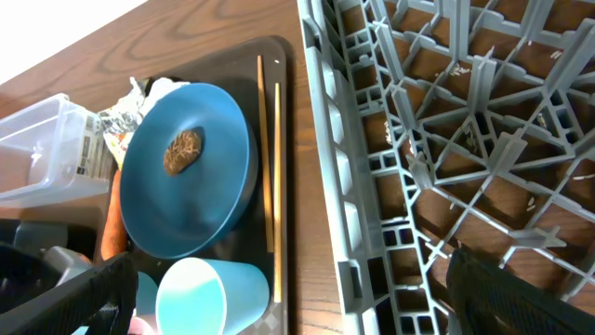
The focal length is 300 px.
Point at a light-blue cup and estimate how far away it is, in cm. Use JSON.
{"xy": [230, 306], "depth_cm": 23.4}
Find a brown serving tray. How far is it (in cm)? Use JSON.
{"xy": [226, 69], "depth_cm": 41.0}
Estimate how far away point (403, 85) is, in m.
0.280
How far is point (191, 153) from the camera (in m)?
0.375
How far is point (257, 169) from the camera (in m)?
0.344
